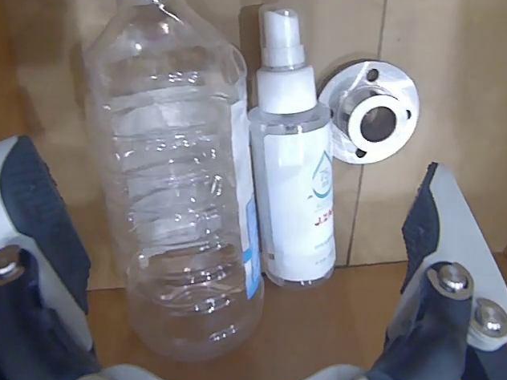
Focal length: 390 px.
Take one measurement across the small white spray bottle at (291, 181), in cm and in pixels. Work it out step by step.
True size ≈ 14.3 cm
Edges: (285, 8), (295, 287)
Size in pixels = √((295 - 285)² + (287 - 8)²) = 279 px
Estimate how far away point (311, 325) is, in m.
0.207
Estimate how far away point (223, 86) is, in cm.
14.7
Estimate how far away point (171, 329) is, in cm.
17.9
